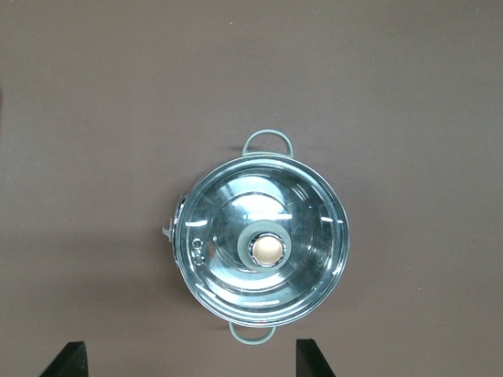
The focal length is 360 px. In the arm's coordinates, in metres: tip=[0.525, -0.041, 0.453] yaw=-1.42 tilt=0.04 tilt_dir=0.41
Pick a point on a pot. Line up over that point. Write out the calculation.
Pot: pixel (262, 244)
Spot straight below the gripper: (209, 234)
Gap right in the image ≈ 0.074 m
Gap up in the image ≈ -0.001 m
Image right, in the arm's axes = (cos(yaw), sin(yaw)) = (cos(-1.42), sin(-1.42)) = (0.150, -0.989)
Image up, in the arm's axes = (-sin(yaw), cos(yaw)) = (0.989, 0.150)
Move = gap right · image right + gap up · image up = 0.074 · (0.150, -0.989) + (-0.001) · (0.989, 0.150) = (0.010, -0.073) m
Goal = tip + move = (0.525, -0.041) + (0.010, -0.073) = (0.535, -0.114) m
Length of the move = √(0.010² + (-0.073)²) = 0.074 m
Lined up already (within 0.02 m)? 0.074 ≥ 0.02, so no
